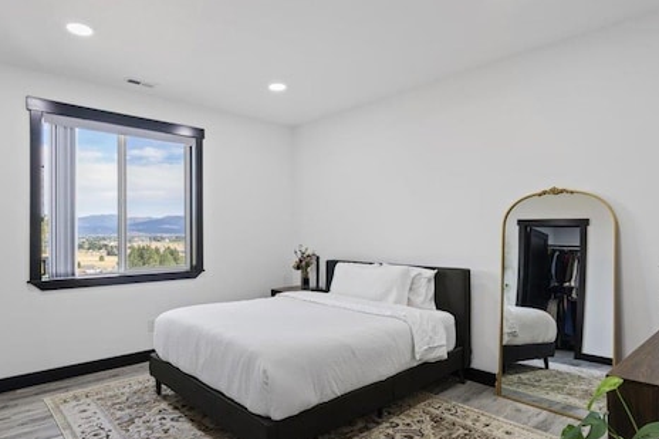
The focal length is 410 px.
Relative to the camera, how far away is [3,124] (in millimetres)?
3116

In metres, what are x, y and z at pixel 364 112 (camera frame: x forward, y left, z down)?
(4.61, -0.36, -1.16)

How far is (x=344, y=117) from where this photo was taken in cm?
482

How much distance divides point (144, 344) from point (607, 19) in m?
4.61

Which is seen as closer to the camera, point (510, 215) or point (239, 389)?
point (239, 389)

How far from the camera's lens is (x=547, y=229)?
3.32m

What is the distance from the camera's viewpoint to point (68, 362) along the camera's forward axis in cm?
336

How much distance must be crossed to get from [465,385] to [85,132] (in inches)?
165

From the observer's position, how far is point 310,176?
519cm

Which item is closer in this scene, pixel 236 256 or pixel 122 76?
pixel 122 76

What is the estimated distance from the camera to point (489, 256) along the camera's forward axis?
141 inches

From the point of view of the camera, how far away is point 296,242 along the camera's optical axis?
534 centimetres

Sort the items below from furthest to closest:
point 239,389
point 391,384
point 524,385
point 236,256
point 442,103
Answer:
point 236,256
point 442,103
point 524,385
point 391,384
point 239,389

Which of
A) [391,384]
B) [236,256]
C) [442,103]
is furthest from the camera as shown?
[236,256]

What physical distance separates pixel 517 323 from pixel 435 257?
2.85 feet

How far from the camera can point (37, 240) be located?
3.23 m

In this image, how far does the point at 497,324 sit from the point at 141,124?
380 centimetres

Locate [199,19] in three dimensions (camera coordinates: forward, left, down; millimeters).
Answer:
(2690, 872, -1325)

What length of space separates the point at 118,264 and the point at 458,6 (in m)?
3.68

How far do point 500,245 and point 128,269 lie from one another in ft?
11.6

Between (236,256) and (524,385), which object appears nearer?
(524,385)

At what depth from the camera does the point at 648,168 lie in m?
2.92

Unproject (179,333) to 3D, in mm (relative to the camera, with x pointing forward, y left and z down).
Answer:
(2742, 1067, 807)
